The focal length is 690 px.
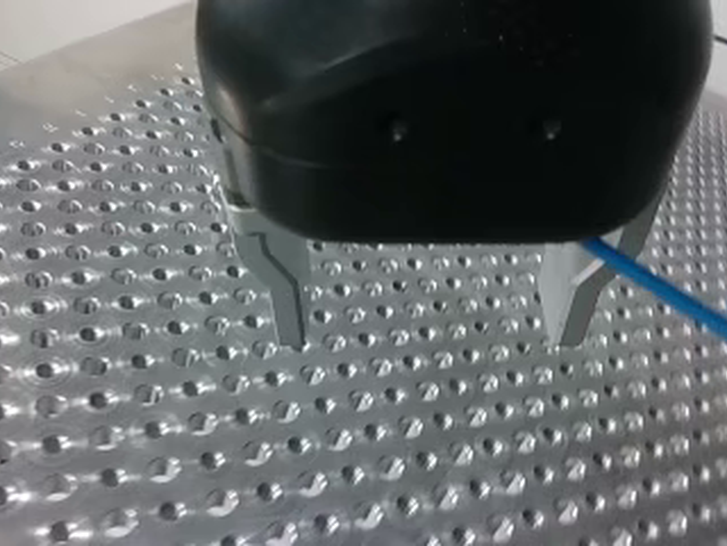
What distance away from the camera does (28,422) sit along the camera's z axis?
20.5 cm

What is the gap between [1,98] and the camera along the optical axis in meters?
0.326

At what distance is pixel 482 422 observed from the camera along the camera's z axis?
25.6cm

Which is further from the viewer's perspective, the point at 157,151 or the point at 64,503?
the point at 157,151

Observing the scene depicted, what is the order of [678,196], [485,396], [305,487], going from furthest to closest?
[678,196] → [485,396] → [305,487]

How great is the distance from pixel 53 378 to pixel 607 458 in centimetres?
19.9

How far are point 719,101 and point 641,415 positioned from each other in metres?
0.469

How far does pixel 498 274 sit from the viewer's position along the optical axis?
0.332 m

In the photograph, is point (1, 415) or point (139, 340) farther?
point (139, 340)

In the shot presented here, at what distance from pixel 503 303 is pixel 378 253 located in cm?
6.2

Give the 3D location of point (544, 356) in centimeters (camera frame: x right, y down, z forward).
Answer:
(7.8, 3.6, 29.4)

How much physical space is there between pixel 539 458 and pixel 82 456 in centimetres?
15.5

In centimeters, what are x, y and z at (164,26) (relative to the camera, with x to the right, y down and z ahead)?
(-12.1, -15.1, 43.2)

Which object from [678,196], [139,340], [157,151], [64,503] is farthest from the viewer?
[678,196]

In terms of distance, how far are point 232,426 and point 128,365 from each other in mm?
41

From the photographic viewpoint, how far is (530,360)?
29.0 centimetres

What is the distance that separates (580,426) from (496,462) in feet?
0.158

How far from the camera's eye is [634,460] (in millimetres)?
265

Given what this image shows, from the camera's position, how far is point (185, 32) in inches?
17.04

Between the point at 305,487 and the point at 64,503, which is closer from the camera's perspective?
the point at 64,503

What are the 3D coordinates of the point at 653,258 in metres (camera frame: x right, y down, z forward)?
(0.163, -0.008, 0.385)

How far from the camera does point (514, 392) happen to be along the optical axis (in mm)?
272

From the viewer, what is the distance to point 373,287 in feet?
0.985
